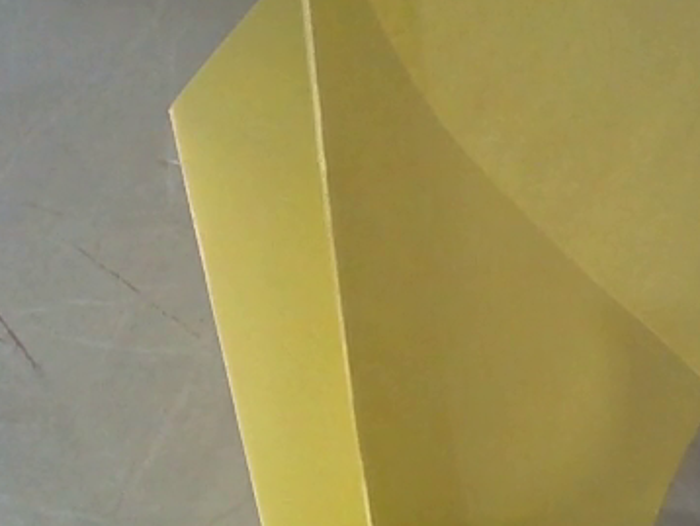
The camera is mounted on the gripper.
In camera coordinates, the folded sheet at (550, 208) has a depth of 12.3 centimetres.
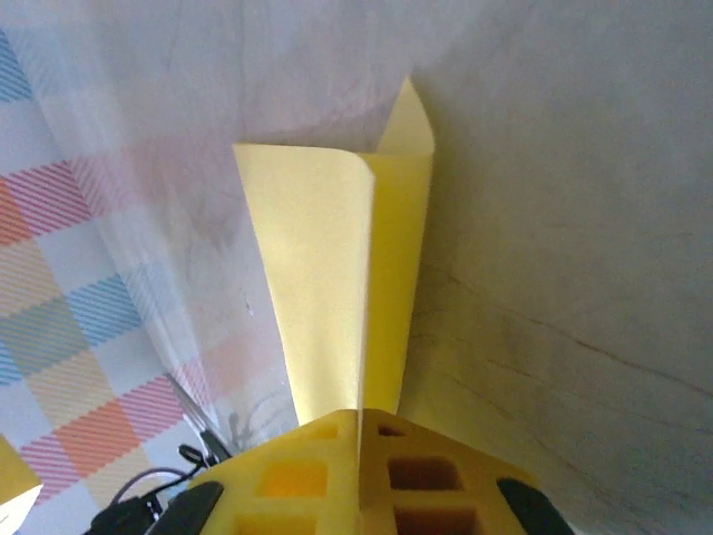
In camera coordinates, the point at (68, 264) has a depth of 61.7 centimetres.
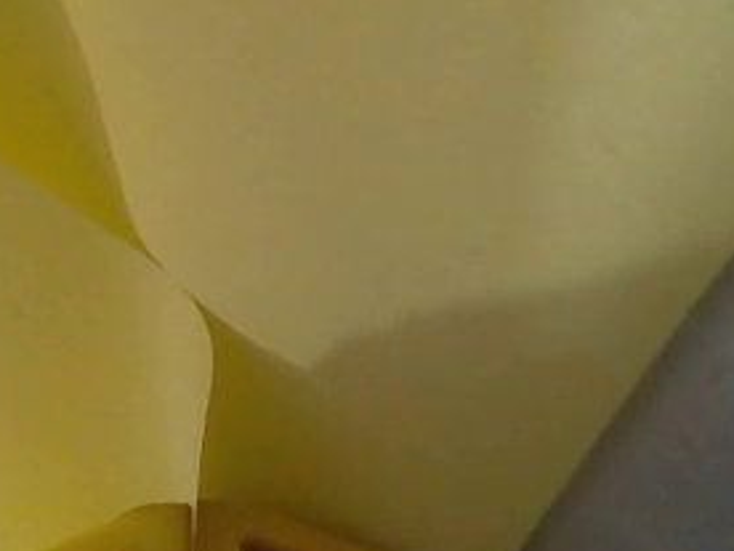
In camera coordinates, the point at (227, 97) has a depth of 8.9 centimetres.
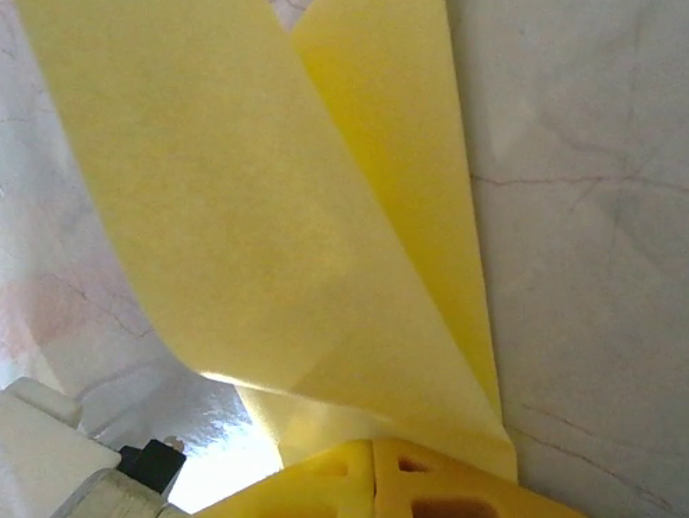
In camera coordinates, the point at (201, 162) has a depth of 7.5 centimetres.
